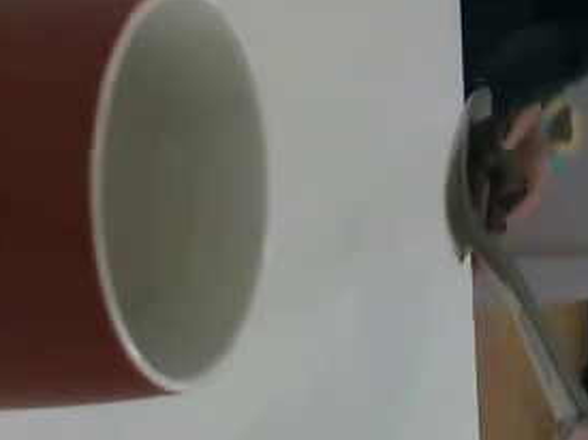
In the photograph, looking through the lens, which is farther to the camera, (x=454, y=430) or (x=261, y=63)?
(x=454, y=430)

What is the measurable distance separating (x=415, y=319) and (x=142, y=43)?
46.9cm

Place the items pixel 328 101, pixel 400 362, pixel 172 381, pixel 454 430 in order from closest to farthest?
pixel 172 381 → pixel 328 101 → pixel 400 362 → pixel 454 430

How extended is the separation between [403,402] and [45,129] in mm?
497

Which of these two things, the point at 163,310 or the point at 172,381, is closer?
the point at 172,381

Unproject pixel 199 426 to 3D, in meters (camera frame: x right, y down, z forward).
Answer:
(-0.034, 0.075, 0.472)

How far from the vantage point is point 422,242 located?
0.729 meters

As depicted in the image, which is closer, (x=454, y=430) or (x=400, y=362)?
(x=400, y=362)

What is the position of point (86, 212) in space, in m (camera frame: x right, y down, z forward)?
(-0.035, -0.001, 0.221)

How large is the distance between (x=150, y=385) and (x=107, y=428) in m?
0.176

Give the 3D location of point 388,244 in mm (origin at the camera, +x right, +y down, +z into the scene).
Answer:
(48, 13, 672)

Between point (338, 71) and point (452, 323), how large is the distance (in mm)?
235

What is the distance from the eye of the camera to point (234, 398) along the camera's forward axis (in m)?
0.499

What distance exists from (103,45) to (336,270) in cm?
38.2

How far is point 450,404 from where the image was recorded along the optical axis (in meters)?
0.784

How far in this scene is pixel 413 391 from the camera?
28.28 inches

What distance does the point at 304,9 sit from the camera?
56.6cm

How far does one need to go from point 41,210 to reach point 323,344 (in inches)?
14.72

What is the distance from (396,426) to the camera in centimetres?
69.0

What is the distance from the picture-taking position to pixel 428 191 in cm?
74.2

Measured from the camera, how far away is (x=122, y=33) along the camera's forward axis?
234 mm

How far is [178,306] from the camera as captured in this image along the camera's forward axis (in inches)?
10.95

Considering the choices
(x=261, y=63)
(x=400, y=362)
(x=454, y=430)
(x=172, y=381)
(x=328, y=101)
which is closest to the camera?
(x=172, y=381)
